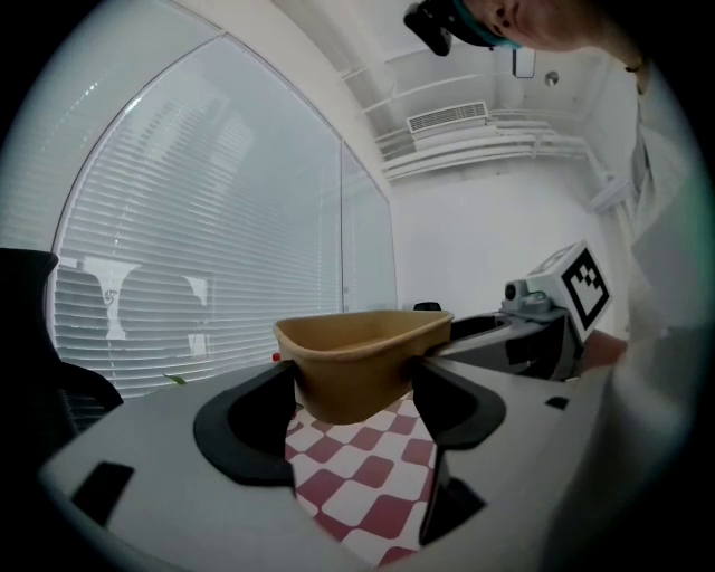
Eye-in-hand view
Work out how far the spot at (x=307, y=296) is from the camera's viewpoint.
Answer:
Around 72.0 cm.
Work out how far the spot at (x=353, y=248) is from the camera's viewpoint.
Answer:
Around 110.9 cm.
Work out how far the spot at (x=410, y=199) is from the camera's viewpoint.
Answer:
Around 214.6 cm.
